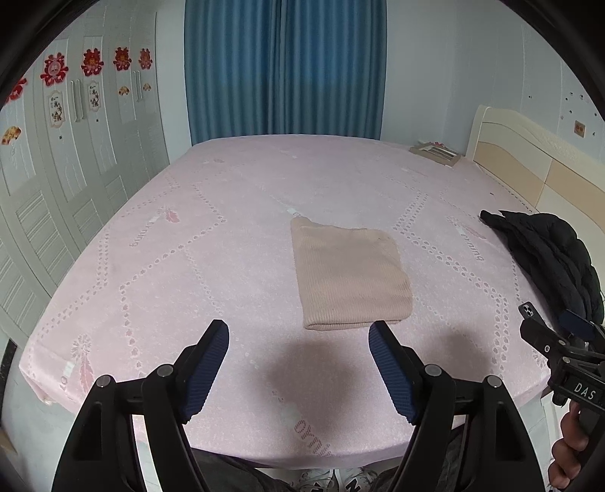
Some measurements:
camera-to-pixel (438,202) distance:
78.0 centimeters.
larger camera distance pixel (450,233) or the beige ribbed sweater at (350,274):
Pixel (450,233).
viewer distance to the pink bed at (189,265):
49.7 centimeters.
